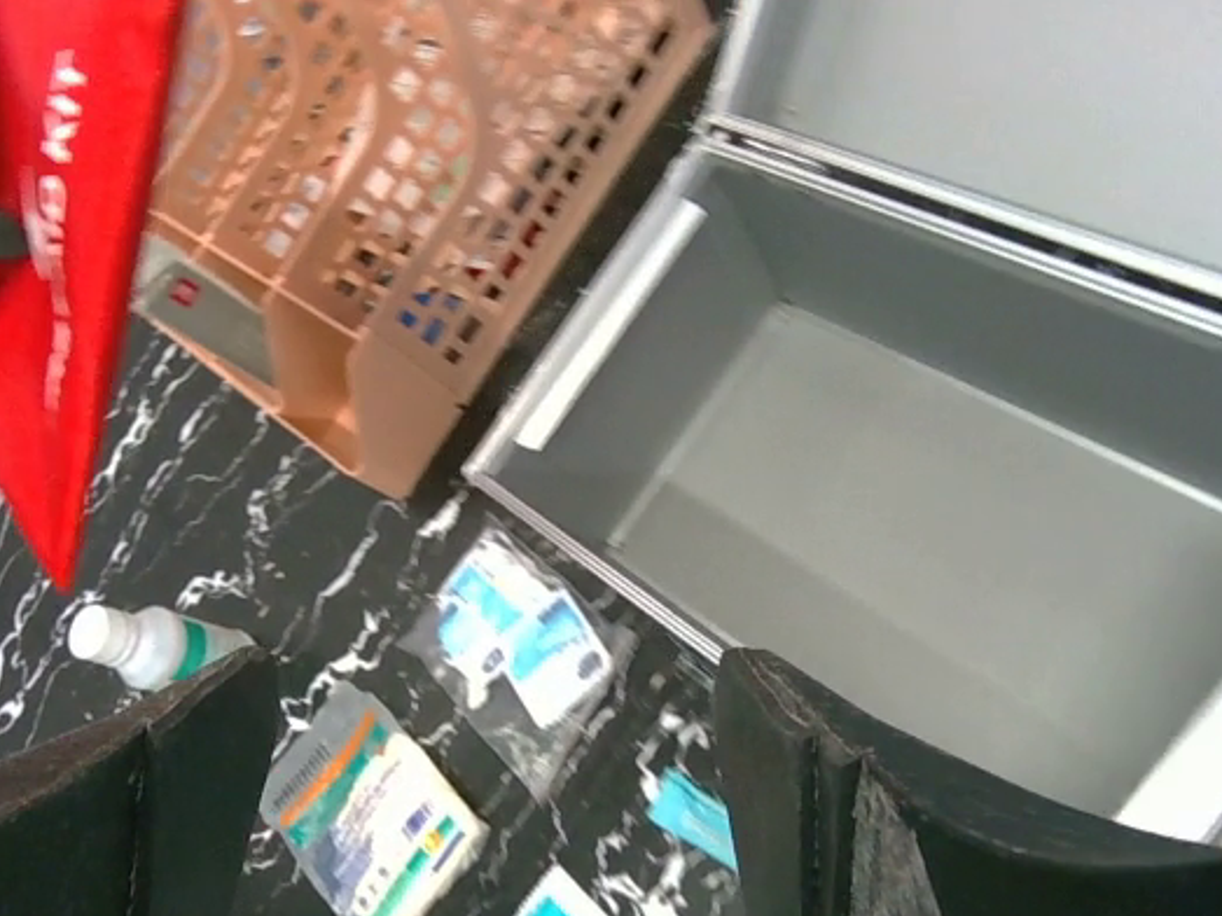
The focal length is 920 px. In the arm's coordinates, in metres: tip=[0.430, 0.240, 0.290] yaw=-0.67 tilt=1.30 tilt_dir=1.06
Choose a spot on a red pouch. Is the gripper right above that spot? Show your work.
Red pouch: at (71, 64)
Where the gripper would land: (839, 811)
Error right in the picture: about -0.119 m
Error up in the picture: about 0.174 m
Picture right, in the arm's axes = (cos(yaw), sin(yaw)) = (cos(-0.67), sin(-0.67)) = (0.784, -0.621)
Picture up, in the arm's axes = (-sin(yaw), cos(yaw)) = (0.621, 0.784)
Move = error right * picture right + error up * picture up = -0.119 * (0.784, -0.621) + 0.174 * (0.621, 0.784) = (0.015, 0.210) m
Goal = tip + move = (0.430, 0.240) + (0.015, 0.210) = (0.445, 0.450) m
Length of the move = sqrt(0.015^2 + 0.210^2) = 0.211 m
Lined up (within 0.02 m)? 0.211 >= 0.02, so no
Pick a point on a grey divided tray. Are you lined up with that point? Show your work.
Grey divided tray: at (886, 414)
Where the gripper would land: (839, 811)
Error right in the picture: about 0.043 m
Error up in the picture: about 0.166 m
Picture right, in the arm's axes = (cos(yaw), sin(yaw)) = (cos(-0.67), sin(-0.67)) = (0.784, -0.621)
Picture up, in the arm's axes = (-sin(yaw), cos(yaw)) = (0.621, 0.784)
Move = error right * picture right + error up * picture up = 0.043 * (0.784, -0.621) + 0.166 * (0.621, 0.784) = (0.137, 0.103) m
Goal = tip + move = (0.430, 0.240) + (0.137, 0.103) = (0.567, 0.343) m
Length of the move = sqrt(0.137^2 + 0.103^2) = 0.171 m
Lined up (within 0.02 m)? 0.171 >= 0.02, so no
